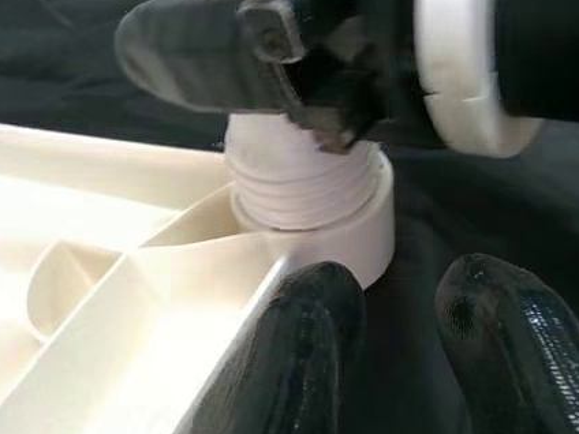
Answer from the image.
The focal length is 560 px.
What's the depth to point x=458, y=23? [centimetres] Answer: 9.1 cm.
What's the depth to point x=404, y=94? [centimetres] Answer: 10.6 cm.
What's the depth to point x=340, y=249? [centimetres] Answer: 18.6 cm.
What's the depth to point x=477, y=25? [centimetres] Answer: 9.1 cm.
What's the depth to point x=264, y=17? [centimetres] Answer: 10.0 cm.
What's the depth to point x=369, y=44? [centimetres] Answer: 10.8 cm.
